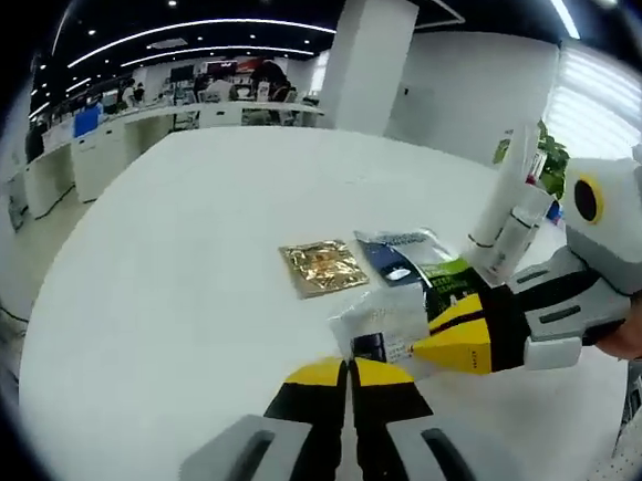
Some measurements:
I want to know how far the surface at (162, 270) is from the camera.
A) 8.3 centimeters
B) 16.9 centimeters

B) 16.9 centimeters

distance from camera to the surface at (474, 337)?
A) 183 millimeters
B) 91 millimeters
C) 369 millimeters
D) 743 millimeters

B) 91 millimeters

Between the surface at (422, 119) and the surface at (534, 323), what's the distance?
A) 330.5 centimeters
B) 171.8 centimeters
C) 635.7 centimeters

A) 330.5 centimeters

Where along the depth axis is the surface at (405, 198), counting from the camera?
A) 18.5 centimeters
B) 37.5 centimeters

B) 37.5 centimeters

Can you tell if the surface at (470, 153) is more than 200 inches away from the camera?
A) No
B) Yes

A) No

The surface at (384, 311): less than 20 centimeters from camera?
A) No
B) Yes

B) Yes

